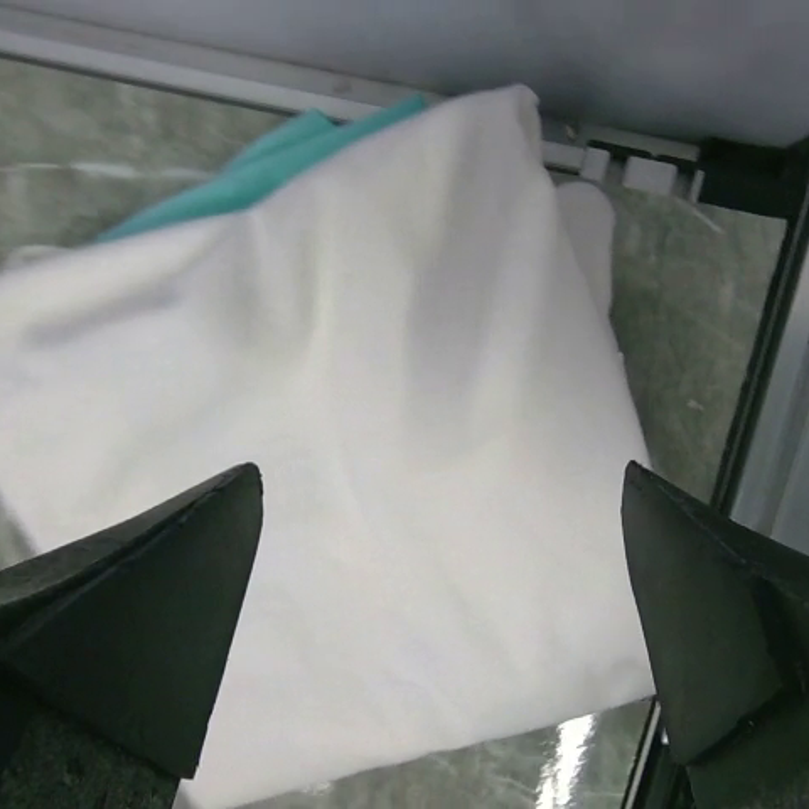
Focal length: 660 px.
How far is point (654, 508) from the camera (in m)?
0.122
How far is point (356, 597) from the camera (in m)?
0.258
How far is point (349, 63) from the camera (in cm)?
28.1
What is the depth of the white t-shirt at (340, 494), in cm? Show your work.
Actual size: about 22.4 cm
Edge pixels: (233, 214), (439, 751)
Apparent size = sqrt((439 - 233)^2 + (751 - 214)^2) = 575 px
Depth = focal length * actual size / apparent size = 660 * 22.4 / 575 = 25.7 cm
